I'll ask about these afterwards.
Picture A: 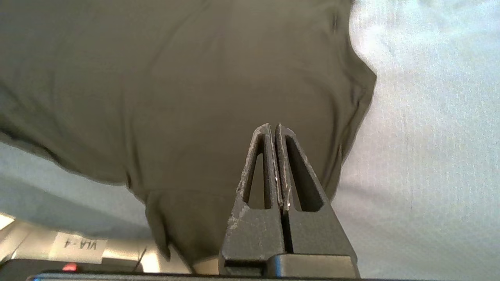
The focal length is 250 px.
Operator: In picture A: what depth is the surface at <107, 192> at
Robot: Roughly 11.9 inches from the viewpoint.
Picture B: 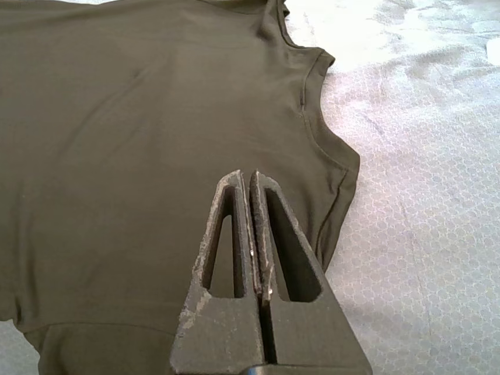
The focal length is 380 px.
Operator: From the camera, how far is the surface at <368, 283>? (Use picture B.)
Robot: Roughly 10.5 inches.
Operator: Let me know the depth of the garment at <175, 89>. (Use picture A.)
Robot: It's roughly 10.7 inches from the lens.
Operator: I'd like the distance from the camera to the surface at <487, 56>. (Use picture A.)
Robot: Roughly 10.6 inches from the viewpoint.
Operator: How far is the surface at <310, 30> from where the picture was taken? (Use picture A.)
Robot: Looks like 11.4 inches.
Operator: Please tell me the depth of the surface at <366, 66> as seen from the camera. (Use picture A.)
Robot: The camera is 10.4 inches from the surface at <366, 66>.
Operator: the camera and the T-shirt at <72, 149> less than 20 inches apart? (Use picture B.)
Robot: Yes
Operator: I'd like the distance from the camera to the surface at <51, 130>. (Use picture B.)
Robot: Maybe 12.4 inches.
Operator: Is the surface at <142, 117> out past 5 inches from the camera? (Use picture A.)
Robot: Yes
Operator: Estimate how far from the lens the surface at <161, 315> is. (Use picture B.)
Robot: 10.4 inches, roughly.
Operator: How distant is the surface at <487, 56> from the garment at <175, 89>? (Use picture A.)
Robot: About 13.4 inches apart.
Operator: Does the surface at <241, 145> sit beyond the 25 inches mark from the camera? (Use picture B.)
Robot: No
